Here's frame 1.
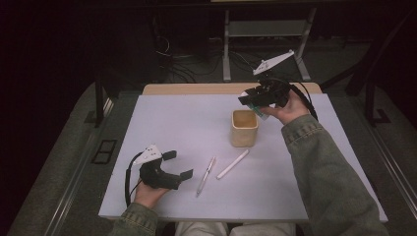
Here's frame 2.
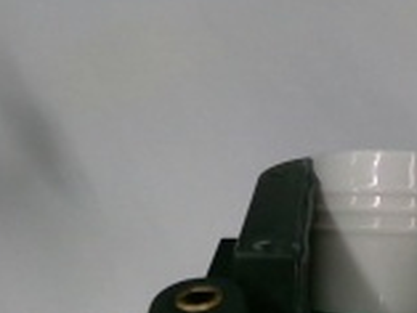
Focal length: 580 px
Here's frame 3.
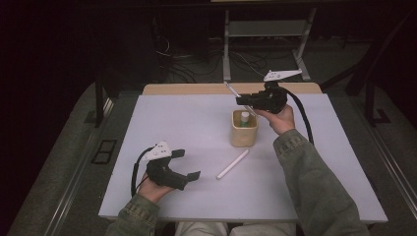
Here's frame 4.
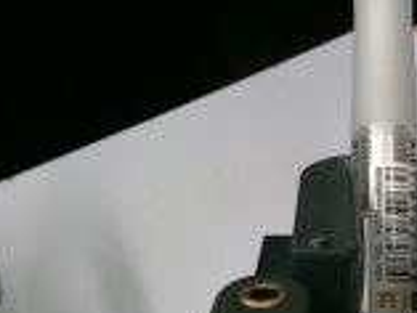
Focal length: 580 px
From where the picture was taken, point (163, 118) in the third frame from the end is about 39.5 centimeters away.
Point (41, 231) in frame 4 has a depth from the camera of 46.1 centimeters.
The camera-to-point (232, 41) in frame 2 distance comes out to 42.6 centimeters.
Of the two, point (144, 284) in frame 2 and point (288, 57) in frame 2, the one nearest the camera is point (144, 284) in frame 2.
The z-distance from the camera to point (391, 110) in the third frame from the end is 37.1 centimeters.
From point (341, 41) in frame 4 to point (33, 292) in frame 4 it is 34.3 centimeters.
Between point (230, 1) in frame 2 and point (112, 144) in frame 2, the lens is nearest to point (112, 144) in frame 2.
